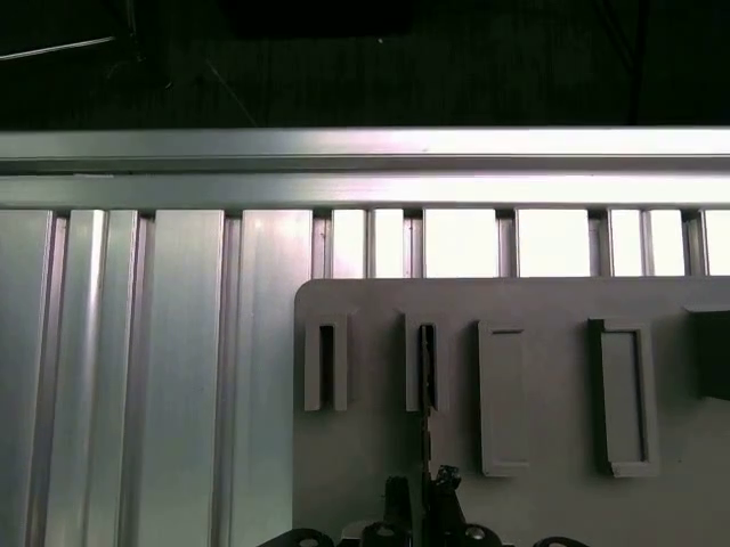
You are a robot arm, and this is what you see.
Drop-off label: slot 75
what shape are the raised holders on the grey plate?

They are narrow upright rectangles.

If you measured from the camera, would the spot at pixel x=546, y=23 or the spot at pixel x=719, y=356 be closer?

The spot at pixel x=719, y=356.

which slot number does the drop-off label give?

Slot 75

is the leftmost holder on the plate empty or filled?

Empty

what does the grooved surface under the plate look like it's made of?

Bare metal, likely aluminium

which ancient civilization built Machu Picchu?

The Inca

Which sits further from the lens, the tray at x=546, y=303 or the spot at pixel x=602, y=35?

The spot at pixel x=602, y=35.

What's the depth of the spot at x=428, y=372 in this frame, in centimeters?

16.4 centimeters.

